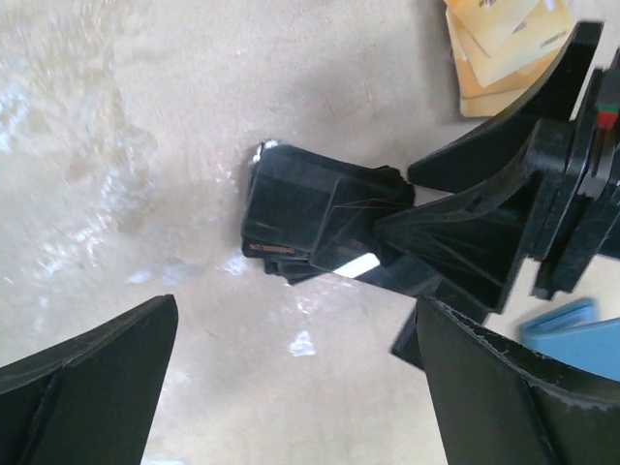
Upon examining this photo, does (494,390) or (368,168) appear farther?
(368,168)

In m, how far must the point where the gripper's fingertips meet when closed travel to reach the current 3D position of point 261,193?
0.09

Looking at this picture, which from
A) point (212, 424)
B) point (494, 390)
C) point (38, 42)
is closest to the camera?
point (494, 390)

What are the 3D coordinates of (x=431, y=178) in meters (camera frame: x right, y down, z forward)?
(0.075, -0.033, 0.255)

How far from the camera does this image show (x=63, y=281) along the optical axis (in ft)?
0.72

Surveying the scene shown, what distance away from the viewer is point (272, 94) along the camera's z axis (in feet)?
0.79

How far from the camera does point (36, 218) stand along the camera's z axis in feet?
0.70

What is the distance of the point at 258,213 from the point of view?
22.5 centimetres

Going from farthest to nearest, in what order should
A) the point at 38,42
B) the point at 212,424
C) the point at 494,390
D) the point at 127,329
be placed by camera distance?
the point at 212,424 → the point at 38,42 → the point at 127,329 → the point at 494,390

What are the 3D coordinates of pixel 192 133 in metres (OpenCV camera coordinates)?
(-0.065, -0.055, 0.231)

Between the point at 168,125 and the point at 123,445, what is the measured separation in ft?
0.55

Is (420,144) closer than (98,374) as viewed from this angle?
No

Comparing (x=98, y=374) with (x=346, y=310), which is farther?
(x=346, y=310)

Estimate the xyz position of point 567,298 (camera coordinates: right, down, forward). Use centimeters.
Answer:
(20.6, 5.3, 32.6)

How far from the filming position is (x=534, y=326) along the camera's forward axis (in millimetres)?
313

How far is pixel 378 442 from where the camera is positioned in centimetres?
29.0

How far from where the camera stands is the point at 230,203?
24.1cm

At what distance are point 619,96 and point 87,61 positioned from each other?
0.23 metres

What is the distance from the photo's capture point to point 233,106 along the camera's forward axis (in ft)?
0.77

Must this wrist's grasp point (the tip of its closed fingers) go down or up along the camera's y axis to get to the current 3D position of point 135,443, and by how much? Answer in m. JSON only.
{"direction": "down", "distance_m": 0.032}

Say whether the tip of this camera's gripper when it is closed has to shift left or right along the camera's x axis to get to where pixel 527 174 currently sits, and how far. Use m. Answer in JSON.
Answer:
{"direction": "right", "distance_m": 0.080}

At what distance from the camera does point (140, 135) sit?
22.4 centimetres

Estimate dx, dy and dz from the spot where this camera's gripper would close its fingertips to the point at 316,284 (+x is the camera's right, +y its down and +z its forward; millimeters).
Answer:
(10, 7, 114)

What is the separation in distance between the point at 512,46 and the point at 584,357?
226mm

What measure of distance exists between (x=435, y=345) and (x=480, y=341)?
0.089 feet

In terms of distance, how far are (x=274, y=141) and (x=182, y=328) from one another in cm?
12.1

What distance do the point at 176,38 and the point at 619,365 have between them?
36.9cm
